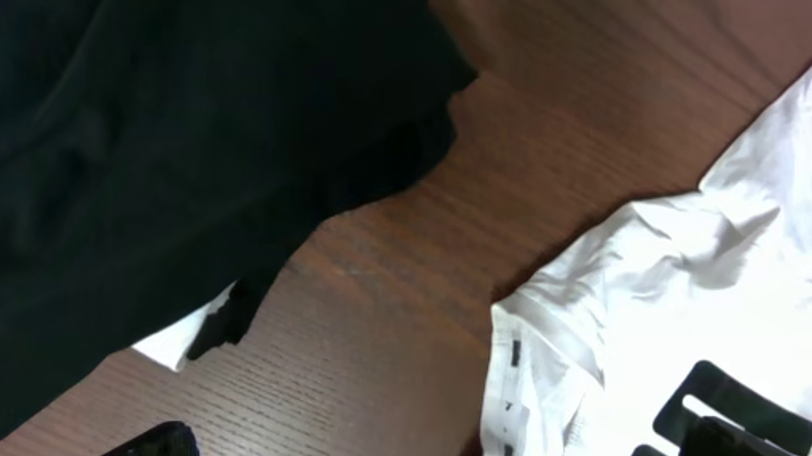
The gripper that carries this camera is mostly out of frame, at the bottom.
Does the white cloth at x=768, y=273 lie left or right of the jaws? Right, as far as I can tell.
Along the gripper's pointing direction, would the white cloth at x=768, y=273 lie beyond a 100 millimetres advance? Yes
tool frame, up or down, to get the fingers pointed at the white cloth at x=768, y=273 Move down.
